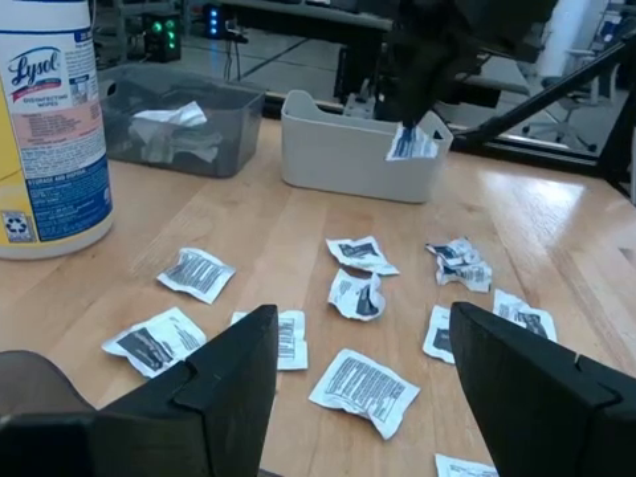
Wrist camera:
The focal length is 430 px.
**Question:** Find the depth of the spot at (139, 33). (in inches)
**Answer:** About 188.3in

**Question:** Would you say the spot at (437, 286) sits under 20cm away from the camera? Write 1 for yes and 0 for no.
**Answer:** 0

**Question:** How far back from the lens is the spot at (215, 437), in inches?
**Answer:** About 2.5in

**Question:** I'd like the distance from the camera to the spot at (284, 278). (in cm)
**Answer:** About 34.8cm

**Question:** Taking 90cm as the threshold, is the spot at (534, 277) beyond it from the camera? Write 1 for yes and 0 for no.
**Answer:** 0

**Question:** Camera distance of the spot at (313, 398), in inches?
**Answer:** About 9.9in

